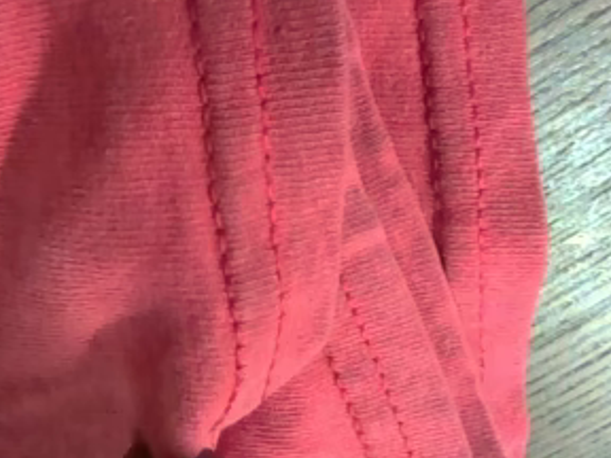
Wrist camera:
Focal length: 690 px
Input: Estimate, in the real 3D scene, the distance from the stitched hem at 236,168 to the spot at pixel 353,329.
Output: 3.2 centimeters.
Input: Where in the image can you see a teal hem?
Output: Not in view.
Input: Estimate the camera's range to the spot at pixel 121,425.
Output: 9.8 centimeters.
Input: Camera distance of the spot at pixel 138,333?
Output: 9.3 centimeters.
